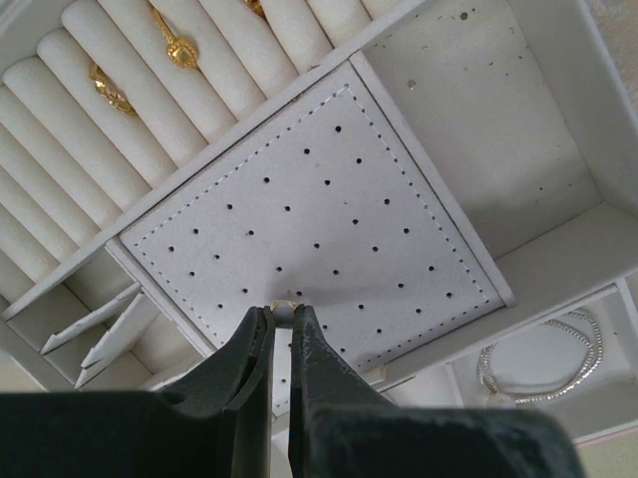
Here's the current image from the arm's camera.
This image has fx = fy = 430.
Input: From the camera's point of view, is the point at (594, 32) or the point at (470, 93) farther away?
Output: The point at (470, 93).
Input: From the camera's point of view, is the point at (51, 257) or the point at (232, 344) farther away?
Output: The point at (51, 257).
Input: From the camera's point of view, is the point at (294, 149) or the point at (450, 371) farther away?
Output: The point at (450, 371).
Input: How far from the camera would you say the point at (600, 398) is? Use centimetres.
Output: 23.6 cm.
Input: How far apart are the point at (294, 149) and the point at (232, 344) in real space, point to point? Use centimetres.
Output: 6.5 cm.
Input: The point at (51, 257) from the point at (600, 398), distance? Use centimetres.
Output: 28.2 cm.
